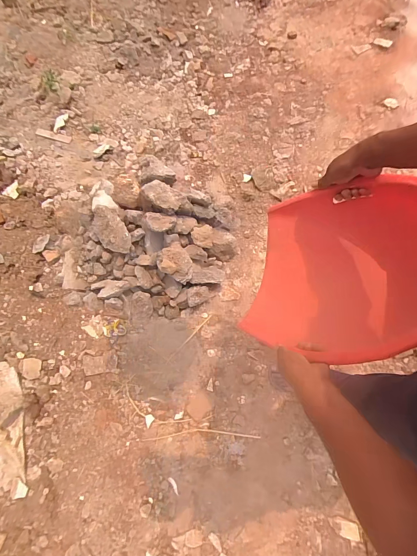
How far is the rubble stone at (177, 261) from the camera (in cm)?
62.5
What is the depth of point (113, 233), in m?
0.591
